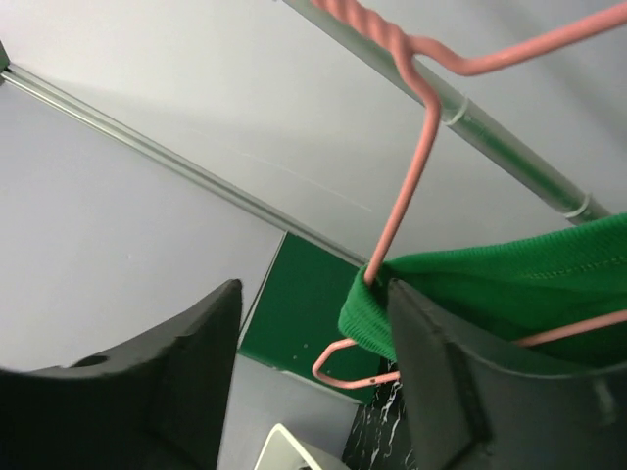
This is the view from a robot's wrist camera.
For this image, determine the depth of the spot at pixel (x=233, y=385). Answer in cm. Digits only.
79.8
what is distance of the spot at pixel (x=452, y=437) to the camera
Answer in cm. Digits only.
7.5
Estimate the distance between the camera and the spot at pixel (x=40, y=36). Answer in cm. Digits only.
60.1
